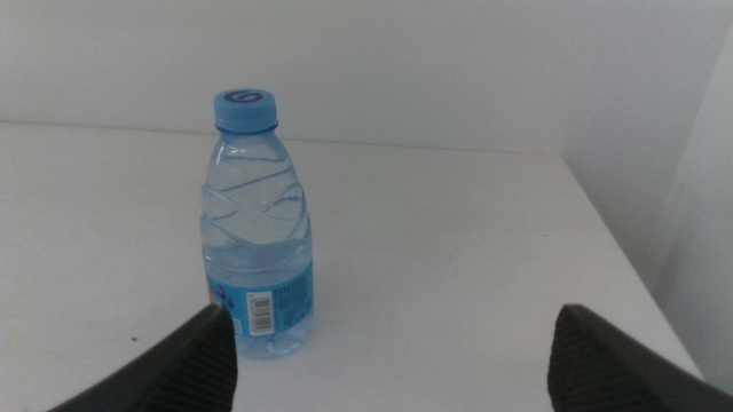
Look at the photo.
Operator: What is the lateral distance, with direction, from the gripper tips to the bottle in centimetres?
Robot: left by 6.9
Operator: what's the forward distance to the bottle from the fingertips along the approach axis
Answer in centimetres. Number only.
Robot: 16.7
